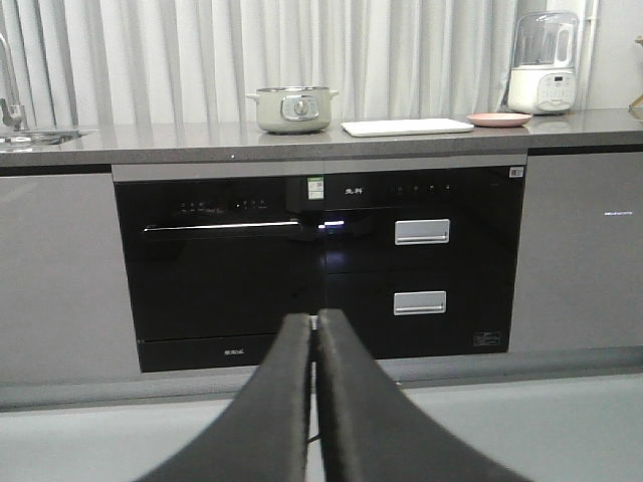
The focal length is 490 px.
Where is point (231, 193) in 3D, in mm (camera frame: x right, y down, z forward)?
(-219, -82, 1422)

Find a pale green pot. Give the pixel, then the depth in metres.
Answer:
(292, 108), 1.508 metres

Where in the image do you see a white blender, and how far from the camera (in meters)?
(545, 62), 1.853 meters

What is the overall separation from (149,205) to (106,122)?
0.760 m

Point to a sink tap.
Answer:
(9,95)

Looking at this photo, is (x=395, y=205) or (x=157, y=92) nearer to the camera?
(x=395, y=205)

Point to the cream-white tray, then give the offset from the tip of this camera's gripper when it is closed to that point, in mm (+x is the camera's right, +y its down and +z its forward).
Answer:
(407,128), offset (309, -323, 1432)

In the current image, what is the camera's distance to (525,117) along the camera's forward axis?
1561 millimetres

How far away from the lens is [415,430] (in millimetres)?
70

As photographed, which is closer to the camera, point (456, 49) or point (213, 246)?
point (213, 246)

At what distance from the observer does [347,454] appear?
66 mm

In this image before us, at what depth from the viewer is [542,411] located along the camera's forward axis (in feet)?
5.002

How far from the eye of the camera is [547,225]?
59.21 inches

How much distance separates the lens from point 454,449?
0.214ft

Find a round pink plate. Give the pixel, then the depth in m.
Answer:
(499, 118), 1.543 m

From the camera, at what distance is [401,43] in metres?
1.944

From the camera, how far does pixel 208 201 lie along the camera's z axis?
1424mm

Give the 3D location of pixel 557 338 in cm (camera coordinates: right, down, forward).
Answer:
(81.1, 38.0, 163.6)

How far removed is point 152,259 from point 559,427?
4.185ft

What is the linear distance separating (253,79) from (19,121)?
900 mm

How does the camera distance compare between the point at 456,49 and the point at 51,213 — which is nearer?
the point at 51,213
